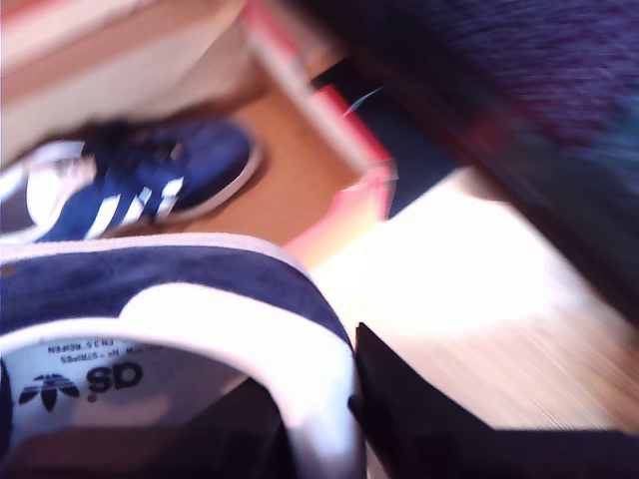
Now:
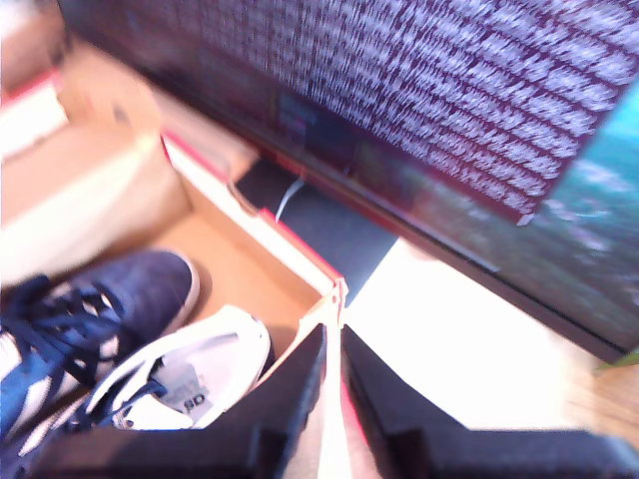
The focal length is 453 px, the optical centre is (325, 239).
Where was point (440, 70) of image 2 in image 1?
out of view
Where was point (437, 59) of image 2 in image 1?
out of view
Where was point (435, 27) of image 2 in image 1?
out of view
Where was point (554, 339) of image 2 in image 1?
[590, 302]
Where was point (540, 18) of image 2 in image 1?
out of view
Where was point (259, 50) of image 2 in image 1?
out of view
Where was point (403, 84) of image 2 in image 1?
out of view
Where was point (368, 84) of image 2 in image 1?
out of view
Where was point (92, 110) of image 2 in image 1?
out of view
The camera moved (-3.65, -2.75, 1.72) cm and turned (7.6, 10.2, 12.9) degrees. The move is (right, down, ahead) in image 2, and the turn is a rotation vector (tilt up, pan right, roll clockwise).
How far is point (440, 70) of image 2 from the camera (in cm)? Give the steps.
In image 1: out of view, so can't triangulate
Estimated depth ~ 24.7 cm
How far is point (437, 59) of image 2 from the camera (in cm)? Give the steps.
In image 1: out of view, so can't triangulate
Estimated depth ~ 24.4 cm
